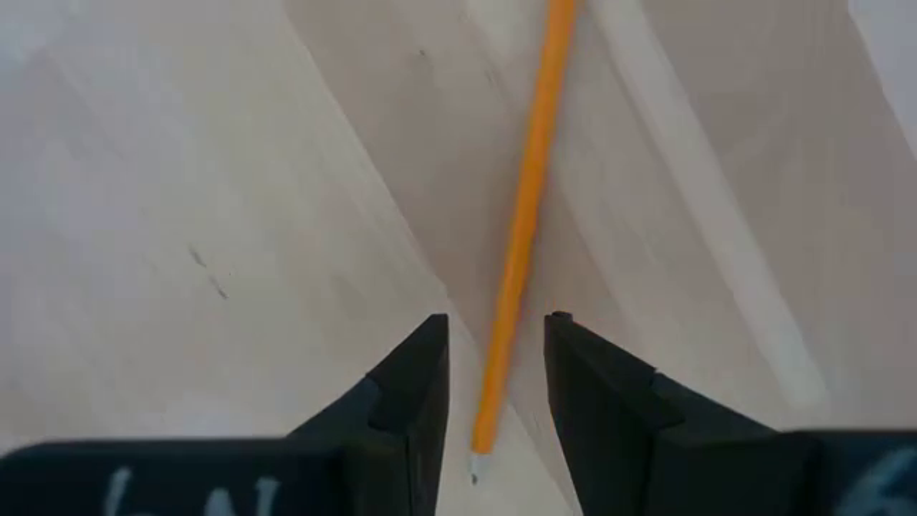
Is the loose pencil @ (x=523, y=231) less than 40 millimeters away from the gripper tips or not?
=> No.
